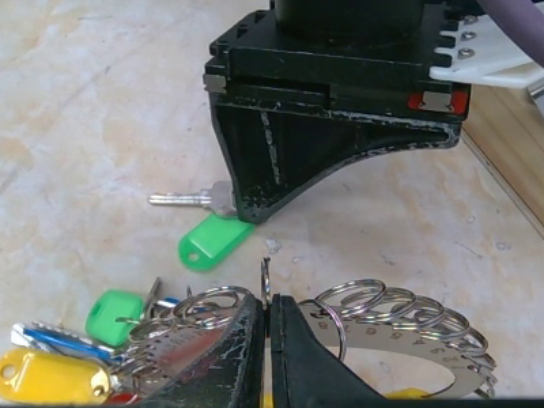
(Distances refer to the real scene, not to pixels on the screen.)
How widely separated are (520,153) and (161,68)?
22.3 centimetres

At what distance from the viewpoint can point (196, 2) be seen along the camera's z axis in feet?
1.183

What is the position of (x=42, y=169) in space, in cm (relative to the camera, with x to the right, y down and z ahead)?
(-11.6, -1.7, 27.5)

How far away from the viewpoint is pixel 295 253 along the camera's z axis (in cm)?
28.4

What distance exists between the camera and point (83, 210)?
0.268 meters

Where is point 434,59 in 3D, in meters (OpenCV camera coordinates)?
(0.054, -0.048, 0.179)

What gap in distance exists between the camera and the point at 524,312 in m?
0.301

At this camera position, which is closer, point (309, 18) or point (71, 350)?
point (309, 18)

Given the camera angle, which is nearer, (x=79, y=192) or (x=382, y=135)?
(x=382, y=135)

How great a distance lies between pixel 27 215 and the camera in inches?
10.25

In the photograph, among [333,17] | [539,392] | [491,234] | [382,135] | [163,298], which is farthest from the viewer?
[491,234]

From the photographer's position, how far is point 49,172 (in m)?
0.274

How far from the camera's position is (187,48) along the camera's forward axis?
13.31 inches

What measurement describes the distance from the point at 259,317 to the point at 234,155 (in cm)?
13.2

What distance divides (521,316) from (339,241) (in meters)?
0.115

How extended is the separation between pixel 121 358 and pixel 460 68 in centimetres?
15.2

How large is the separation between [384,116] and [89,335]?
15.6cm

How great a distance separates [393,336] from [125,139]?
0.199m

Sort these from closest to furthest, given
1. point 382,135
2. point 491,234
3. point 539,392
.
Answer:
point 382,135, point 539,392, point 491,234

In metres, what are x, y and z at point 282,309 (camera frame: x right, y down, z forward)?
(0.003, 0.026, 0.130)

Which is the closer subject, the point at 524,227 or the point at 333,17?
the point at 333,17

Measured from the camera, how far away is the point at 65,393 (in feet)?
0.720

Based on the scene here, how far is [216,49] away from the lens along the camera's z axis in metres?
0.197
